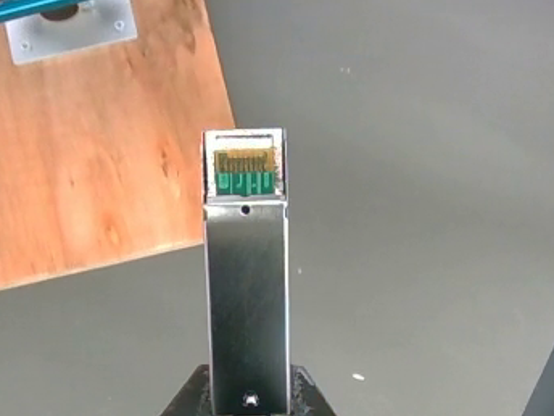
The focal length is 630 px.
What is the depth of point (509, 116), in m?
0.500
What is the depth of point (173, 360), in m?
0.463
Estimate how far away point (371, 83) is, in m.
0.503
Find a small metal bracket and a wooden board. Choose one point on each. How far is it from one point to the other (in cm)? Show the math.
Small metal bracket: at (105, 21), depth ≈ 49.5 cm
Wooden board: at (73, 150), depth ≈ 47.9 cm
Offset across the image ≈ 10.8 cm
Depth offset = 49.5 - 47.9 = 1.6 cm
Distance = √(offset across the image² + depth offset²) = √(10.8² + 1.6²) = 10.9 cm
